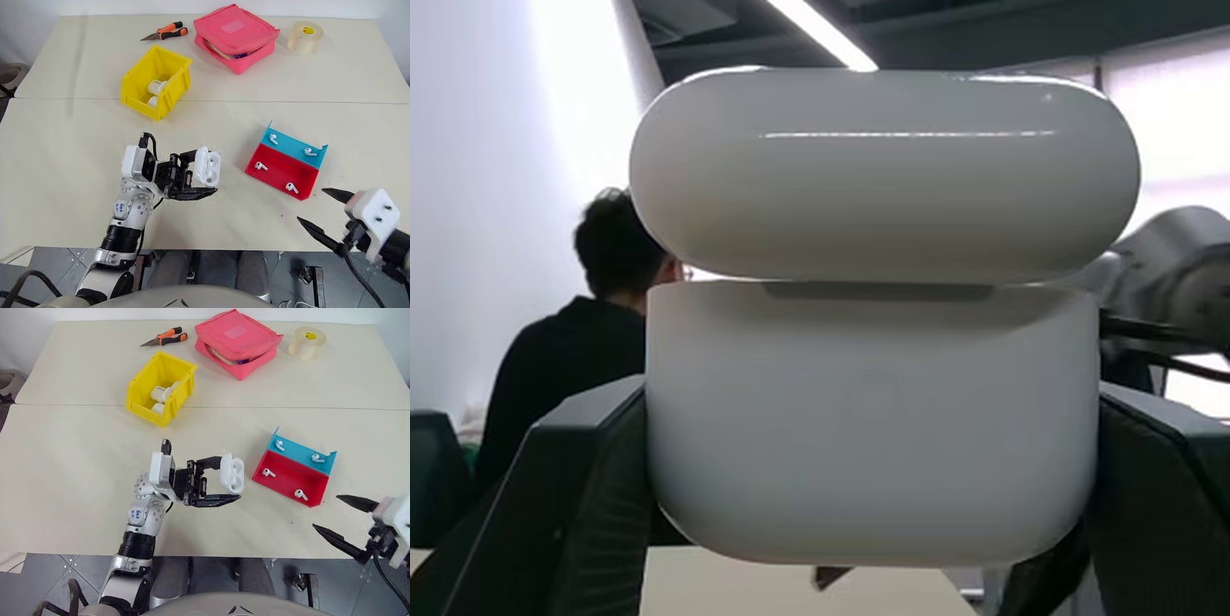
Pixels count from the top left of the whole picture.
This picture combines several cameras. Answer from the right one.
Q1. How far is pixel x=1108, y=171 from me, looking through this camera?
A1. about 0.077 metres

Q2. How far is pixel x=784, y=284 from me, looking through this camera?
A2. about 0.087 metres

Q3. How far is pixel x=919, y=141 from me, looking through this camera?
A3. about 0.076 metres

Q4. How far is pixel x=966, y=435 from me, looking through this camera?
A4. about 0.085 metres

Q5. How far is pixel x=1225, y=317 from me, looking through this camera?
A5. about 0.327 metres

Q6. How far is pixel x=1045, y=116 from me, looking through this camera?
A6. about 0.077 metres

